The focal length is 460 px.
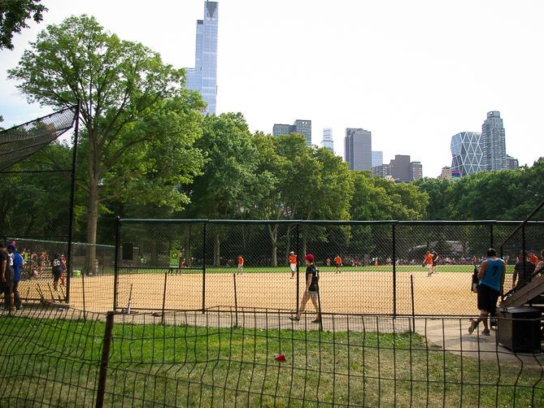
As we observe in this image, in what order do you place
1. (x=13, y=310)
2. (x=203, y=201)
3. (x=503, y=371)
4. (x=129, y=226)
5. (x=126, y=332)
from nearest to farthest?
(x=503, y=371) → (x=126, y=332) → (x=13, y=310) → (x=129, y=226) → (x=203, y=201)

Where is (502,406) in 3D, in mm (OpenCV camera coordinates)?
(2555, 2244, 5044)

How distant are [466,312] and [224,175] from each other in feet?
115

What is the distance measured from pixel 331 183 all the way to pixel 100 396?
175 ft

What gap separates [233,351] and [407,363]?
2722 mm

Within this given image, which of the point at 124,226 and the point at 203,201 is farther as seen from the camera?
the point at 203,201

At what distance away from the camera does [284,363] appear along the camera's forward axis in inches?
260

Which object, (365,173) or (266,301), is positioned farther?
(365,173)

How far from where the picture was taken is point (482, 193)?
66346 millimetres

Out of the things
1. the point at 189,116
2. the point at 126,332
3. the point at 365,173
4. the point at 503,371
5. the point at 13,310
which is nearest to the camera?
the point at 503,371

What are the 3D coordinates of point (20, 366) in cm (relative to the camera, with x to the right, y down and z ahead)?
(-308, 199, 567)

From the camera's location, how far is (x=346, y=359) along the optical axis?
698 centimetres

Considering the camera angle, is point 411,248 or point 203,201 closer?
point 411,248

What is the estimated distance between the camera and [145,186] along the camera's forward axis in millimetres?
34631

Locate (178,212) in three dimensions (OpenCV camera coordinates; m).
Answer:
(-10.13, 0.92, 49.92)

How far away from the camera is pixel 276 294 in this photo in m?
13.0

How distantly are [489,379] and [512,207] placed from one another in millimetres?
62783

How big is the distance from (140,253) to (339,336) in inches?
289

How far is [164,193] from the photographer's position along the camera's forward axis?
35.3m

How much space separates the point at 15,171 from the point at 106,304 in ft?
16.4

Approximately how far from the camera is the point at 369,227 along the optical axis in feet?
41.4

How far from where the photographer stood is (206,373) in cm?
622

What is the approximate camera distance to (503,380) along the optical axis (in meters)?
6.06
